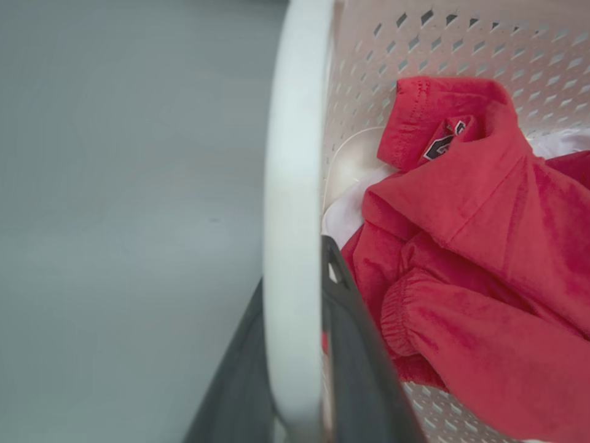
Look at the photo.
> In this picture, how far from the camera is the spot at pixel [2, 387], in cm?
19.5 centimeters
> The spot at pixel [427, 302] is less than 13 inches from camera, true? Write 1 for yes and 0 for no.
1
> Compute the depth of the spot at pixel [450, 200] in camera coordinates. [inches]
5.6 inches
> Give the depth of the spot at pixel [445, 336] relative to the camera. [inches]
5.4 inches
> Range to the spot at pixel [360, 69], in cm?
15.6 centimeters
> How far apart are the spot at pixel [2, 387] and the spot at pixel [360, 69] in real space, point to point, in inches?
12.1 inches
